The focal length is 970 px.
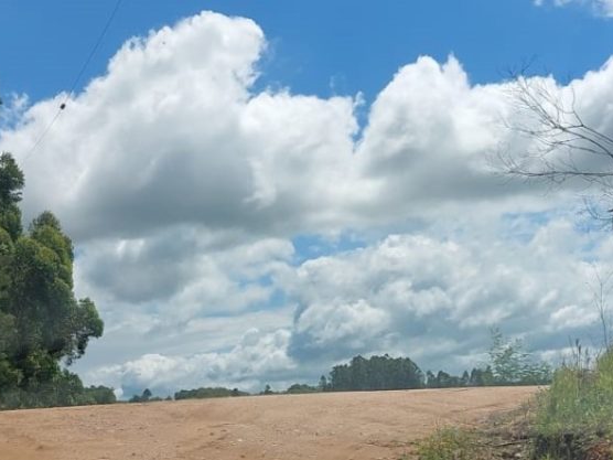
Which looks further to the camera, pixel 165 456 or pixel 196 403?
pixel 196 403

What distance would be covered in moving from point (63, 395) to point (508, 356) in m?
20.9

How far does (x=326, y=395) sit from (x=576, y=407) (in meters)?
5.85

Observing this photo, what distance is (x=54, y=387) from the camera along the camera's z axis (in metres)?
30.5

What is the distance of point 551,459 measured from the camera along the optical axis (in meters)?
8.09

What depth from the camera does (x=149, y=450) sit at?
10379 mm

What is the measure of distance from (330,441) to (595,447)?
3.25 meters

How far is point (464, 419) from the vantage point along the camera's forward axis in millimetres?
10582

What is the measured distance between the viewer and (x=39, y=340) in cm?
2981

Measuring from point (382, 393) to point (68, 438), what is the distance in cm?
491

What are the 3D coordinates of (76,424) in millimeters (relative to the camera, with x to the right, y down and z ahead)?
(-2832, 2391, 11939)

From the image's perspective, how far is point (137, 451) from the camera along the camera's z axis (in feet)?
34.0

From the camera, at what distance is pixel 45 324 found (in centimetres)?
3008

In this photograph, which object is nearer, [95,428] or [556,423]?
[556,423]

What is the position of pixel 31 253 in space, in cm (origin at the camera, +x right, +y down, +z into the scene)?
(-829, 70, 2924)

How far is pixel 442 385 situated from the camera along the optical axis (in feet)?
56.4

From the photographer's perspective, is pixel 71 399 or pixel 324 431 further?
pixel 71 399

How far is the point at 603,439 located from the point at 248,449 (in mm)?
3868

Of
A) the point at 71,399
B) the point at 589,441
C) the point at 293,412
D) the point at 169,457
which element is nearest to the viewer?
the point at 589,441

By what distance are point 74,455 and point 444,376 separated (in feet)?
29.8

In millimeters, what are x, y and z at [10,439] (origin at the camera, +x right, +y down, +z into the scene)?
(-3357, 2376, 11000)

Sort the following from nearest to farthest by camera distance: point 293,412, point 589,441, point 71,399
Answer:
point 589,441
point 293,412
point 71,399

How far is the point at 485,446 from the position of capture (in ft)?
29.3
